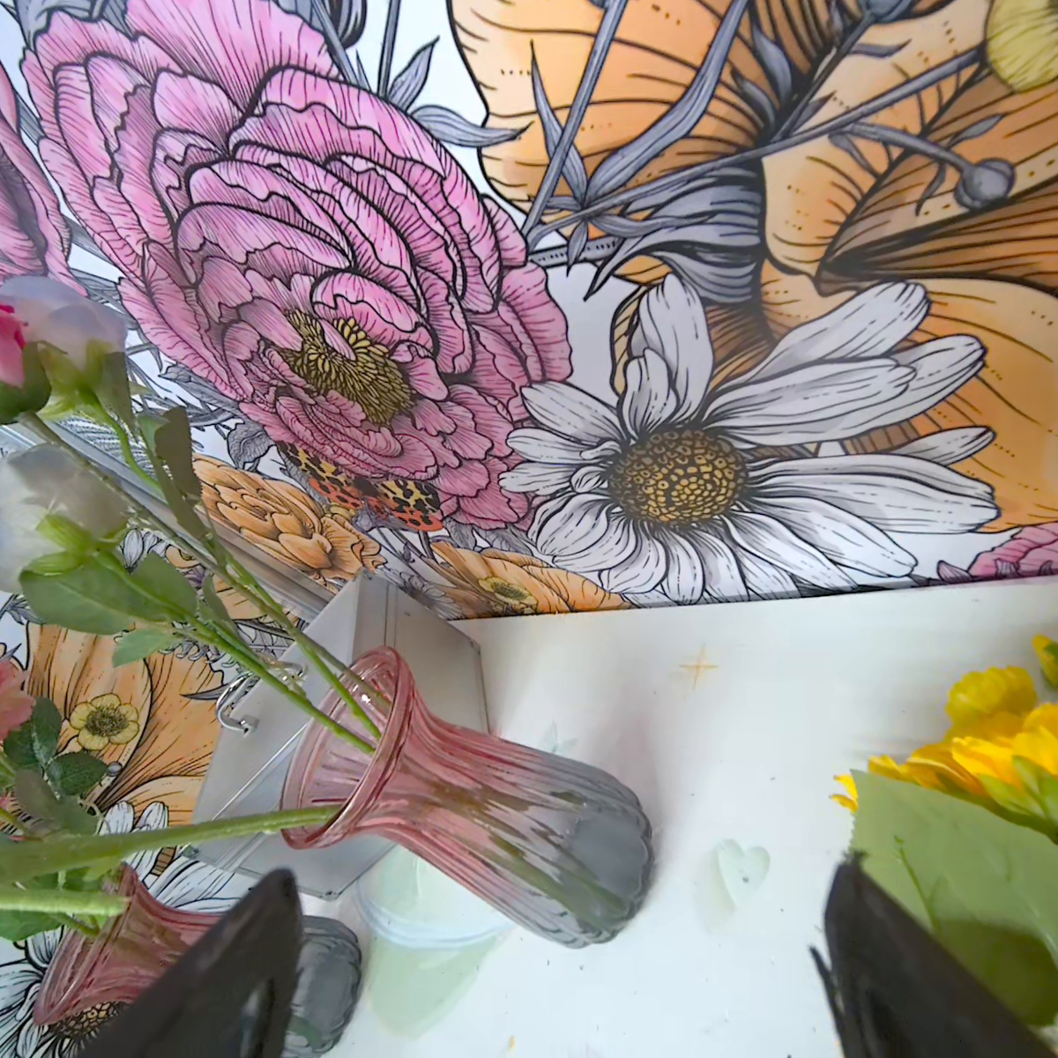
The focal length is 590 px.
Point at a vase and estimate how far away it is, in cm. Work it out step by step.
Position in the image: (525, 824)
Endpoints: (303, 734), (652, 858)
Apparent size = √((652 - 303)² + (858 - 734)²) = 370 px
True size ≈ 22.5 cm
Distance = focal length × true size / apparent size = 590 × 22.5 / 370 = 35.9 cm
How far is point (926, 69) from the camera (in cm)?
17.6
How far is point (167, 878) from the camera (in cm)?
69.6
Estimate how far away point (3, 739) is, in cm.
36.2
